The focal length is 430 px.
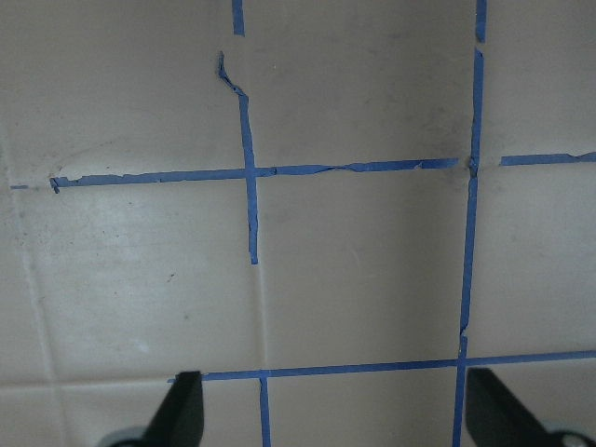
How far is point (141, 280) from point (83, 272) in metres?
0.063

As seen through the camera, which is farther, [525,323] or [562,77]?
[525,323]

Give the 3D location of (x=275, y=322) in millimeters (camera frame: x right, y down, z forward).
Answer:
(-33, 117, 492)

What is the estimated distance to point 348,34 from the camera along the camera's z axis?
0.421 metres

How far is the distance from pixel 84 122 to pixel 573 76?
0.499m

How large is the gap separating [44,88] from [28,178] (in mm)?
94

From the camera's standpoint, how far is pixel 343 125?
1.448 ft

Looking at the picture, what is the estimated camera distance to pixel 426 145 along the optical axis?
45.0 centimetres

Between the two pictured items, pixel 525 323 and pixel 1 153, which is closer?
pixel 1 153

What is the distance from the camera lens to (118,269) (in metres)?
0.471

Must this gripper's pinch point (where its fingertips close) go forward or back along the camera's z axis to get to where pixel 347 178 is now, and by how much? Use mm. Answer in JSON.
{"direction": "forward", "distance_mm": 295}

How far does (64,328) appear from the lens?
485mm

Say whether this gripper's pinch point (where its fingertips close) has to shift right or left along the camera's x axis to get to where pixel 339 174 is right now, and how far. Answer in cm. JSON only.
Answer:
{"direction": "right", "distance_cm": 2.7}

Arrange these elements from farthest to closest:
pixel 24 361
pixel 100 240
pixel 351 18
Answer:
pixel 24 361 → pixel 100 240 → pixel 351 18

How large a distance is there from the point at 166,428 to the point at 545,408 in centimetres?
57.0

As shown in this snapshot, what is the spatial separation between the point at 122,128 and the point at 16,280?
20.9 cm

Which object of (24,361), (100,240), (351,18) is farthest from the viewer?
(24,361)

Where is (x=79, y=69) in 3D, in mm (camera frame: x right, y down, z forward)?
(-219, -148, 420)

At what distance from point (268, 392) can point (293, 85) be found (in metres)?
0.353

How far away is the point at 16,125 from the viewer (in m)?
0.430

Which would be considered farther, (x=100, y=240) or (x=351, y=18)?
(x=100, y=240)

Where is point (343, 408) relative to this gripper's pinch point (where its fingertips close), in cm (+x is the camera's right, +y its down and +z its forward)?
(3.7, 16.8, 36.3)

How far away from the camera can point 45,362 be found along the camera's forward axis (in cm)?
49.5

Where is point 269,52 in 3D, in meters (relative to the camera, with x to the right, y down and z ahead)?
(-0.033, -0.165, 0.422)

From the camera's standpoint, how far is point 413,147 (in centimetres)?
44.9

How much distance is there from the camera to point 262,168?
0.449 metres

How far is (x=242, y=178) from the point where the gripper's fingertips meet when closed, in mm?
319
